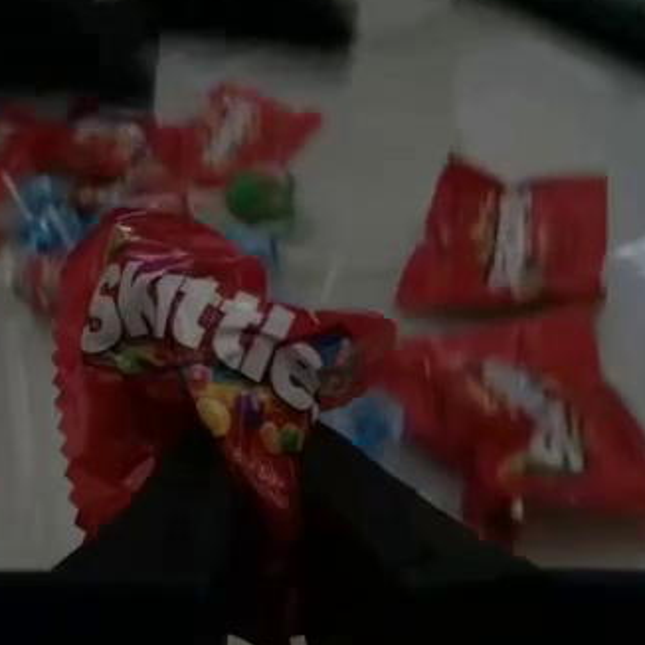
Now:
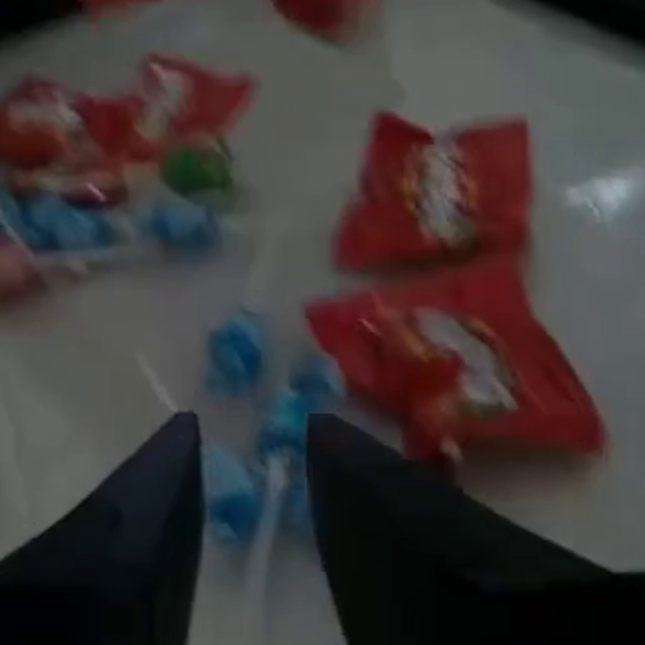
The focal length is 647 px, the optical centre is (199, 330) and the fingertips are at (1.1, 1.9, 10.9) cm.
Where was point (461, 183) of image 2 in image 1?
[534, 233]
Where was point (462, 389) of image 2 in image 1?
[529, 448]
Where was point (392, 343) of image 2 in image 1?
[455, 393]
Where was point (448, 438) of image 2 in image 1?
[516, 499]
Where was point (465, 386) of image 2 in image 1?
[533, 445]
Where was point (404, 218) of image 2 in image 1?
[472, 265]
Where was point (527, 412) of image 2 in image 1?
[598, 478]
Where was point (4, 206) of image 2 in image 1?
[66, 220]
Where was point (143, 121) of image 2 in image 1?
[210, 148]
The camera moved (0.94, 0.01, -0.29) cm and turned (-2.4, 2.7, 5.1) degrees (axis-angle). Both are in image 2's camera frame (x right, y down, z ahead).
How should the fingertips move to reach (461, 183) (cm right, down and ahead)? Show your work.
Match in image 1: (534, 233)
Lens distortion: small
Without the rotation = (534, 233) rotated by (2.4, -2.7, -5.1) degrees = (488, 180)
Parallax in x = 488 - 461 = 27 px
Pixels from centre = 488 - 199 = 289 px
Depth = (focal length · move right - pixels from centre · move ahead) / parallax = (647 · 0.94 - 289 · (-0.29)) / 27 = (608.18 - (-83.81)) / 27 = 691.99 / 27 = 25.6 cm
Right of the camera ≈ 10.5 cm
Down from the camera ≈ -5.9 cm
Offset = (right, down, depth) - fingertips = (10.5, -5.9, 25.6) - (1.1, 1.9, 10.9) = (9.4, -7.8, 14.7) cm
Between the fingers? no
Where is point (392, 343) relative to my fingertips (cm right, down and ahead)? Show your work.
Match in image 1: (455, 393)
Lens distortion: small
Without the rotation = (455, 393) rotated by (2.4, -2.7, -5.1) degrees = (423, 344)
Parallax in x = 423 - 392 = 31 px
Pixels from centre = 423 - 199 = 224 px
Depth = (focal length · move right - pixels from centre · move ahead) / parallax = (647 · 0.94 - 224 · (-0.29)) / 31 = (608.18 - (-64.96)) / 31 = 673.14 / 31 = 21.7 cm
Right of the camera = (x - centre x) · depth / focal length = (392 - 199) · 21.7 / 647 = 6.5 cm
Down from the camera = (y - centre y) · depth / focal length = (343 - 330) · 21.7 / 647 = 0.4 cm
Offset = (right, down, depth) - fingertips = (6.5, 0.4, 21.7) - (1.1, 1.9, 10.9) = (5.4, -1.5, 10.8) cm
Between the fingers? no
